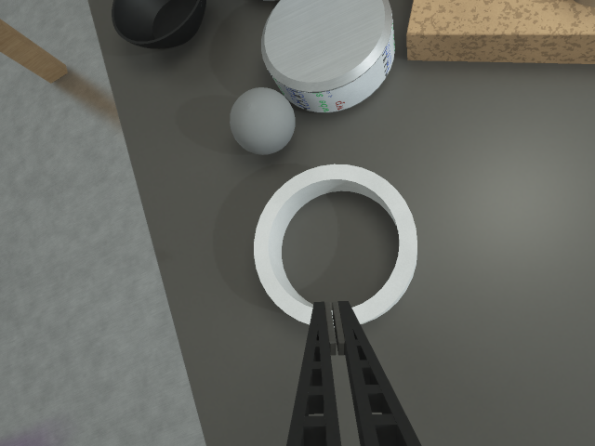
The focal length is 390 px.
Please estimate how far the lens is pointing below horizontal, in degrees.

69

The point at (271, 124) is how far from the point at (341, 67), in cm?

5

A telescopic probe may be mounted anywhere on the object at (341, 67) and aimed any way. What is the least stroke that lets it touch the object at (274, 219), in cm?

5

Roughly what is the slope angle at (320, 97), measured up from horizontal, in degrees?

90

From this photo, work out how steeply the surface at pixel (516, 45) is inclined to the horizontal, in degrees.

90

